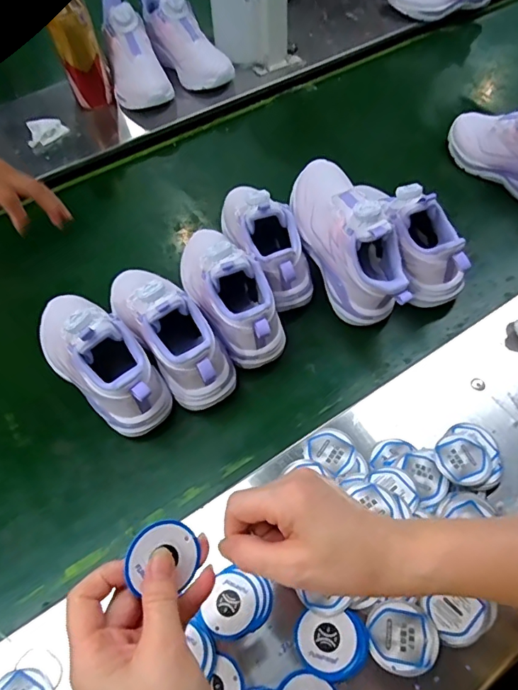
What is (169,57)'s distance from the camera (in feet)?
2.692

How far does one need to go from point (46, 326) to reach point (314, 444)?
13.17 inches

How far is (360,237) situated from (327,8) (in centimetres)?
73.7

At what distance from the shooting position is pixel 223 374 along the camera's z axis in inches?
19.63

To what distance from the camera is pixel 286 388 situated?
52.0cm

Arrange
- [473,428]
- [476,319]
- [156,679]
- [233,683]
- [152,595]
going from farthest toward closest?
[476,319] > [473,428] > [233,683] > [152,595] > [156,679]

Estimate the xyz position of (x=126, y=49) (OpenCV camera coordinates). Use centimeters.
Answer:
(-20.8, -46.5, 75.9)

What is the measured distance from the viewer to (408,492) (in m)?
0.411

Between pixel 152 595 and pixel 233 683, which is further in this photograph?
pixel 233 683

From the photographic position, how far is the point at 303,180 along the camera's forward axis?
0.577 metres

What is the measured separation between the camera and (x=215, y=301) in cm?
50.5

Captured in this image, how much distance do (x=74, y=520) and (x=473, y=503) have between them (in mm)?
362

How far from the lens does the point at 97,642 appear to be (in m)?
0.257

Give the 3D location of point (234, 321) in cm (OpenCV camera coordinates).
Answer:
(-2.5, -2.4, 49.0)

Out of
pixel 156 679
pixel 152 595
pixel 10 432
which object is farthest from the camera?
pixel 10 432

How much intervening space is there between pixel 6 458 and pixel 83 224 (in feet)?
1.254

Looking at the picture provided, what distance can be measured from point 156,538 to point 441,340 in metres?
0.396

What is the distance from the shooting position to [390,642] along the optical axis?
355 millimetres

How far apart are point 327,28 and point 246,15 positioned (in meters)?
0.214

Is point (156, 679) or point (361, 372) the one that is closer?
point (156, 679)

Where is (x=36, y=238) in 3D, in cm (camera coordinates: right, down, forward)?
(-32.5, -15.6, 70.1)

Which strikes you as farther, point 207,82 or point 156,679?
point 207,82

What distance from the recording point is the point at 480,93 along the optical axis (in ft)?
2.763
